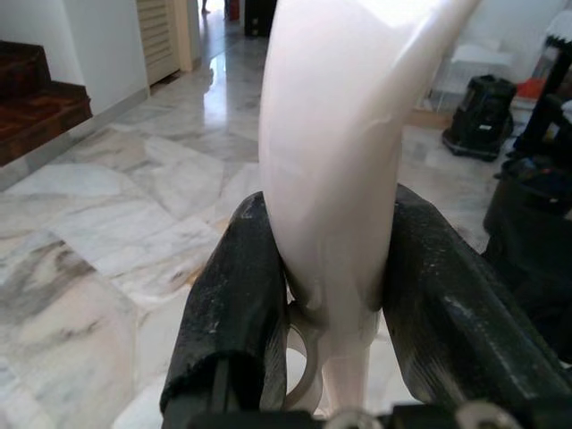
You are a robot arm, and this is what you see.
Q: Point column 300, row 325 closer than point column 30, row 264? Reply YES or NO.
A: YES
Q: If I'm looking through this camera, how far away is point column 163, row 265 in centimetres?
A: Maybe 114.1 cm.
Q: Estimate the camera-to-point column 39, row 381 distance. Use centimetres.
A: About 86.1 cm.
